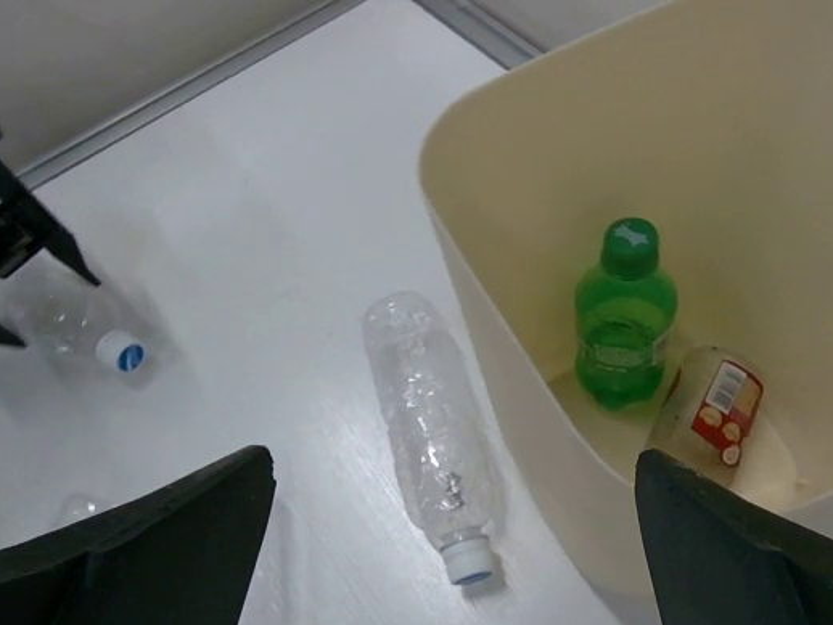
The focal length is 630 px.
Query: What left-right shift would put the TCP in line with the bin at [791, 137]? Roughly is fine.
Result: right: 16 cm
Query: What left-right shift would put the TCP in line with the green bottle? Roughly is fine.
Result: right: 9 cm
Query: Ignoring left-right and up-down, how far ahead of the fingers along the tool axis is the green bottle? Roughly is fine.
Result: 18 cm
